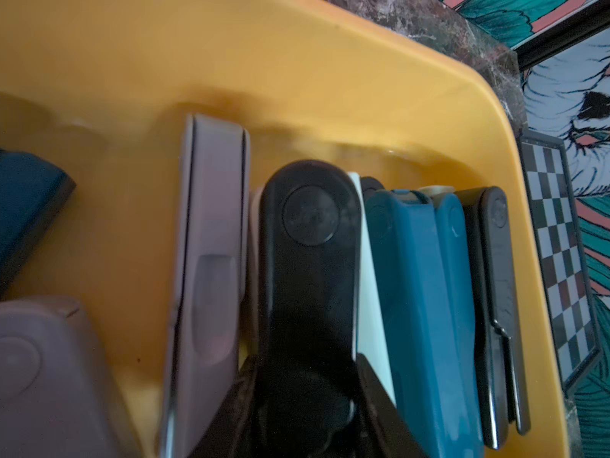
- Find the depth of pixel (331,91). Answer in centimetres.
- That's 12.8 centimetres.
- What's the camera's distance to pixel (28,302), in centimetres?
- I'd say 7.9 centimetres.
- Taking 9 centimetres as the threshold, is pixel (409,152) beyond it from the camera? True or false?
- true
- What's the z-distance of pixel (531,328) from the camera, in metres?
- It's 0.162 metres away.
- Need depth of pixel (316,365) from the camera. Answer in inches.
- 3.1 inches, roughly.
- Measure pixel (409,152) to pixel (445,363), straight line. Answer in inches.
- Estimated: 5.4 inches.
